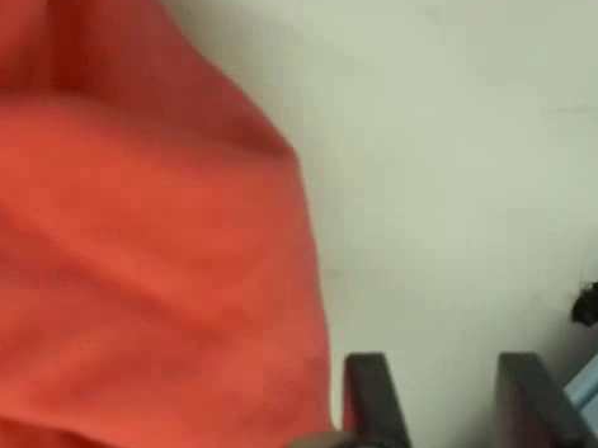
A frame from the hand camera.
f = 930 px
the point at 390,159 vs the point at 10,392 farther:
The point at 390,159
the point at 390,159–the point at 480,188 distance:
34 mm
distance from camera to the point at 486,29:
273 mm
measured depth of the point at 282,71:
262 mm
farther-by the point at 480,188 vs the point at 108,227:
98 mm
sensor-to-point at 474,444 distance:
357 mm
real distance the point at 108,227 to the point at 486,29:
131 mm
